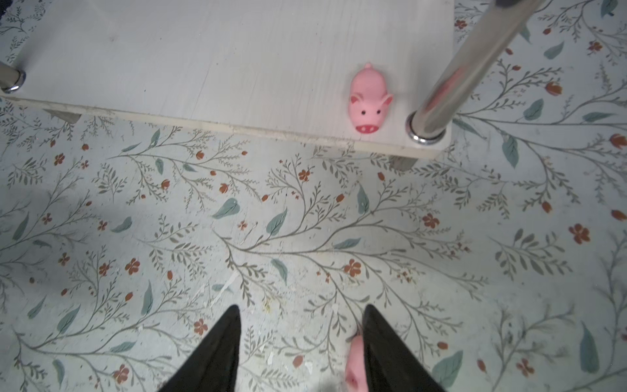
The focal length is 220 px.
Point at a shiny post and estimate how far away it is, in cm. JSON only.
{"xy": [438, 102], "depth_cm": 14.8}
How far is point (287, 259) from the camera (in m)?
0.229
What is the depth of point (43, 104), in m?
0.252
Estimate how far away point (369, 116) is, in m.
0.169
